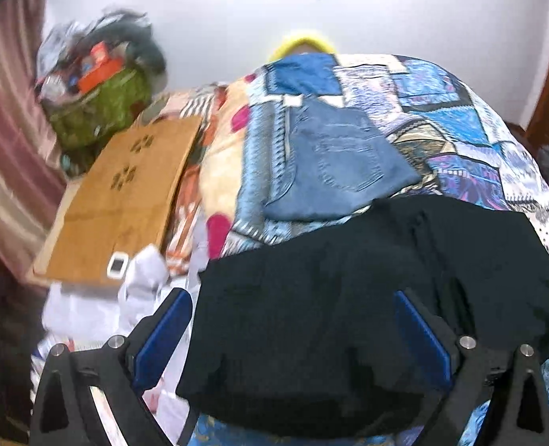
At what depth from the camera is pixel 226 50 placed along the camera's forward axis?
1.176 m

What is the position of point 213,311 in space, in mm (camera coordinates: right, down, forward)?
(-68, 97, 252)

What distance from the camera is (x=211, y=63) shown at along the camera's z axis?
1.237 meters

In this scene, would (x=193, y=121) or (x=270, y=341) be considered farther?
(x=193, y=121)

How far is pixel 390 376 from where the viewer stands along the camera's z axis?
143 millimetres

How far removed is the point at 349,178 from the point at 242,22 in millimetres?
1274

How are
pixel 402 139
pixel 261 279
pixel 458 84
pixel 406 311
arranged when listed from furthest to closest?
pixel 458 84 > pixel 402 139 > pixel 261 279 > pixel 406 311

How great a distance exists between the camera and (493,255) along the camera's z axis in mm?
183

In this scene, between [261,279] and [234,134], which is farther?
[234,134]

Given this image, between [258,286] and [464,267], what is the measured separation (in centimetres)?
21.5

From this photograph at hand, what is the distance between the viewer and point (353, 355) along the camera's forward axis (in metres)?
0.172

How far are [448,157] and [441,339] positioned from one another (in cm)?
36.6

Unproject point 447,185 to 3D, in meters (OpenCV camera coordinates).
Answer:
(0.246, -0.054, 0.284)

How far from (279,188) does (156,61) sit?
4.385 feet

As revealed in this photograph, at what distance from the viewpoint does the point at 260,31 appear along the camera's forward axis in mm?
1089

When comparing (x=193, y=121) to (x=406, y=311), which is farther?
(x=193, y=121)

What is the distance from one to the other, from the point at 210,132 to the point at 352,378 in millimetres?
722

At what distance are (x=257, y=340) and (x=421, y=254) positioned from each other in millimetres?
177

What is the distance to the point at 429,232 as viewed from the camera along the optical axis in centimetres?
21.3

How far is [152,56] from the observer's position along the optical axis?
1056 millimetres

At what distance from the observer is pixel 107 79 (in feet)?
2.858

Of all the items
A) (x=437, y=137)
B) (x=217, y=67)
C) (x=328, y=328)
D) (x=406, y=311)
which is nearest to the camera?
(x=406, y=311)

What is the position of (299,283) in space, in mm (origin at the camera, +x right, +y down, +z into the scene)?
(26, 63, 247)
